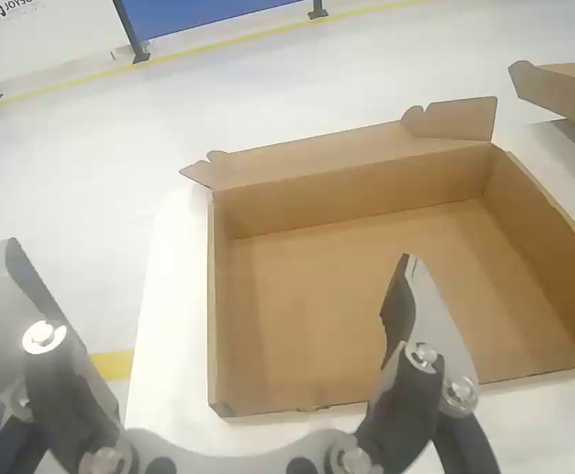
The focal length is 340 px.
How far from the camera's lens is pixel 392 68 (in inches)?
84.29

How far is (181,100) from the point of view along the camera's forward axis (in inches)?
88.81

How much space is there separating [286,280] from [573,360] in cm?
25.5

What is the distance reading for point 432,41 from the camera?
2.306m

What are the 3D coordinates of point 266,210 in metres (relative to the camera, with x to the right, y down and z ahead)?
(-0.025, -0.032, 0.395)

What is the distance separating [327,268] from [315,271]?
1.3 centimetres

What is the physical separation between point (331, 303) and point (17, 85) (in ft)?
12.840

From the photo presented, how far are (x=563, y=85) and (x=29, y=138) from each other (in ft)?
9.593

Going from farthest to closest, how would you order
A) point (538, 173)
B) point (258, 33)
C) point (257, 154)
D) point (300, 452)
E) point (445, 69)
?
1. point (258, 33)
2. point (445, 69)
3. point (257, 154)
4. point (538, 173)
5. point (300, 452)

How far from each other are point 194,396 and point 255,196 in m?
0.219

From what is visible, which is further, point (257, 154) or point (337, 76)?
point (337, 76)

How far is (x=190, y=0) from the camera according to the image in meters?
2.556

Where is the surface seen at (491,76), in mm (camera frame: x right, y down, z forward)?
(1108, -873, 1944)

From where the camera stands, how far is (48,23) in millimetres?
2465

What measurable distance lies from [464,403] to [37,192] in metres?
2.300

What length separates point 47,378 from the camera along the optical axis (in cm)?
6.2

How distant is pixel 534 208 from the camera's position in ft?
1.125

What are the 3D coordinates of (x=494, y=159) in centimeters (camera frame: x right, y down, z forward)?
(22.1, -8.3, 38.5)

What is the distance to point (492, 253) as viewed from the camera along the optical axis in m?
0.370

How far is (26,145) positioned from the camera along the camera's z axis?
215.0 centimetres

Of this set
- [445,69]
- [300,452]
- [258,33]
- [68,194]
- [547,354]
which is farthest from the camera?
[258,33]

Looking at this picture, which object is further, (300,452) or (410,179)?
(410,179)

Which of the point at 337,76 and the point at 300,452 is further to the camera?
the point at 337,76
